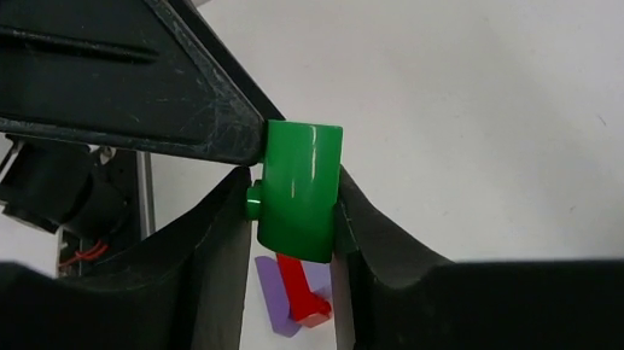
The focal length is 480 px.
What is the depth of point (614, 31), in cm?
42.0
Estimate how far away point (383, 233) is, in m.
0.09
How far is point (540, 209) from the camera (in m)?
0.37
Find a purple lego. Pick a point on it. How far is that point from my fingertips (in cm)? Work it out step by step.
Where the fingertips would meet: at (291, 176), depth: about 14.9 cm
Purple lego: at (276, 303), depth: about 37.4 cm
Ahead = object depth - fingertip depth = 37.4 - 14.9 = 22.5 cm
Right of the fingertips: about -1.9 cm
Down from the fingertips: about 12.9 cm
Distance = sqrt(ahead^2 + right^2 + down^2) = sqrt(22.5^2 + (-1.9)^2 + 12.9^2) = 26.0 cm
